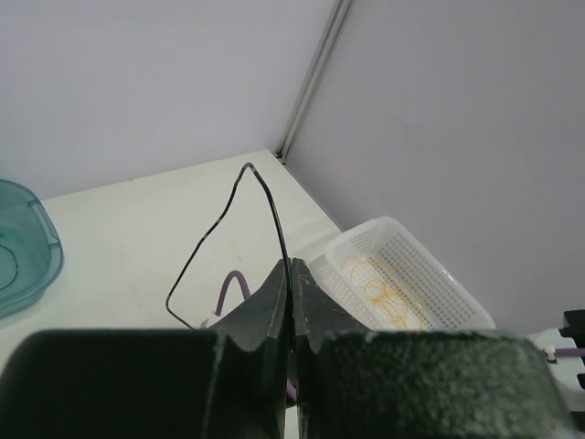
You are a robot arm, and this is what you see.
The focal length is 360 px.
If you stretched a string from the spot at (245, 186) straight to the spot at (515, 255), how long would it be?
approximately 63.0cm
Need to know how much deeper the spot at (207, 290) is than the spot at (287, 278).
approximately 57.8cm
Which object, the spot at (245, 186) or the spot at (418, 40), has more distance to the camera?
the spot at (245, 186)
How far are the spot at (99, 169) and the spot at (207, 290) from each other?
approximately 34.0cm
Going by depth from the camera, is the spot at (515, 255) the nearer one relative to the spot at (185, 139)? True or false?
true
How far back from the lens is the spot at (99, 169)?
approximately 73.7cm
